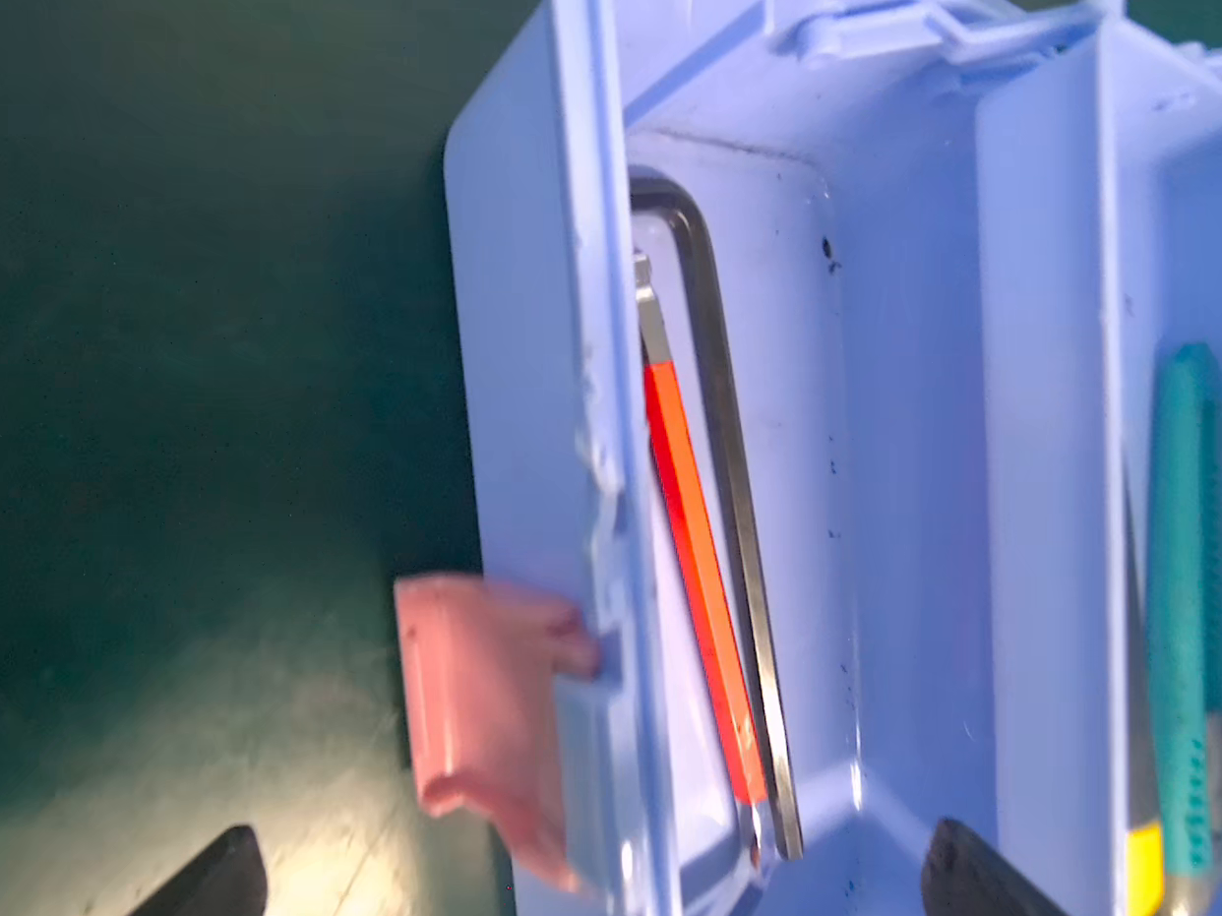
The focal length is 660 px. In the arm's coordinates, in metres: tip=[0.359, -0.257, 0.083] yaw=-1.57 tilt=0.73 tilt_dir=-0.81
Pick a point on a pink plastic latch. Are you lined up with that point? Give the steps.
Pink plastic latch: pixel (479, 700)
Spot straight below the gripper: (548, 808)
Gap right in the picture ≈ 0.003 m
Gap up in the picture ≈ 0.005 m
Picture right, in the arm's axes = (cos(yaw), sin(yaw)) = (cos(-1.57), sin(-1.57)) = (0.001, -1.000)
Picture up, in the arm's axes = (-sin(yaw), cos(yaw)) = (1.000, 0.001)
Move = gap right × picture right + gap up × picture up = 0.003 × (0.001, -1.000) + 0.005 × (1.000, 0.001) = (0.005, -0.003) m
Goal = tip + move = (0.359, -0.257) + (0.005, -0.003) = (0.364, -0.260) m
Distance to move = √(0.005² + (-0.003)²) = 0.006 m
Lined up (within 0.02 m)? 0.006 < 0.02, so yes
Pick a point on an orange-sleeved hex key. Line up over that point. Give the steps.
Orange-sleeved hex key: pixel (705, 586)
Spot straight below the gripper: (548, 808)
Gap right in the picture ≈ 0.077 m
Gap up in the picture ≈ 0.018 m
Picture right, in the arm's axes = (cos(yaw), sin(yaw)) = (cos(-1.57), sin(-1.57)) = (0.001, -1.000)
Picture up, in the arm's axes = (-sin(yaw), cos(yaw)) = (1.000, 0.001)
Move = gap right × picture right + gap up × picture up = 0.077 × (0.001, -1.000) + 0.018 × (1.000, 0.001) = (0.018, -0.077) m
Goal = tip + move = (0.359, -0.257) + (0.018, -0.077) = (0.377, -0.334) m
Distance to move = √(0.018² + (-0.077)²) = 0.079 m
Lined up before the move (within 0.02 m)? 0.079 ≥ 0.02, so no
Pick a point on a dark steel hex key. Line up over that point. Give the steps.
Dark steel hex key: pixel (735, 486)
Spot straight below the gripper: (548, 808)
Gap right in the picture ≈ 0.089 m
Gap up in the picture ≈ 0.044 m
Picture right, in the arm's axes = (cos(yaw), sin(yaw)) = (cos(-1.57), sin(-1.57)) = (0.001, -1.000)
Picture up, in the arm's axes = (-sin(yaw), cos(yaw)) = (1.000, 0.001)
Move = gap right × picture right + gap up × picture up = 0.089 × (0.001, -1.000) + 0.044 × (1.000, 0.001) = (0.044, -0.089) m
Goal = tip + move = (0.359, -0.257) + (0.044, -0.089) = (0.403, -0.346) m
Distance to move = √(0.044² + (-0.089)²) = 0.099 m
Lined up before the move (within 0.02 m)? 0.099 ≥ 0.02, so no
